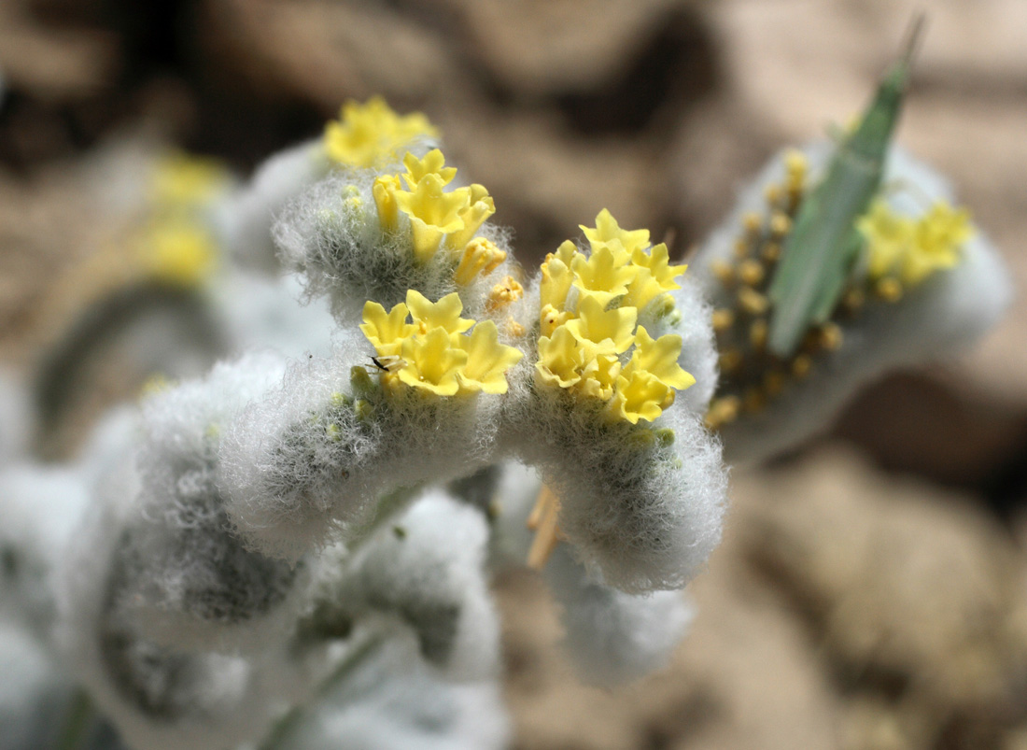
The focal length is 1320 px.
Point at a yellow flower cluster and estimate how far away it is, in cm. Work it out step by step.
Position in the image: (609, 321)
Endpoints: (597, 217), (627, 420)
Size in the image = √((627 - 597)² + (420 - 217)²) = 205 px
Actual size ≈ 1.9 cm
Depth = focal length · actual size / size in the image = 1320 · 1.9 / 205 = 12.2 cm
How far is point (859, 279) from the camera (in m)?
0.170
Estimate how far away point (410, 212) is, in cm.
12.4
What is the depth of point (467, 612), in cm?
14.8
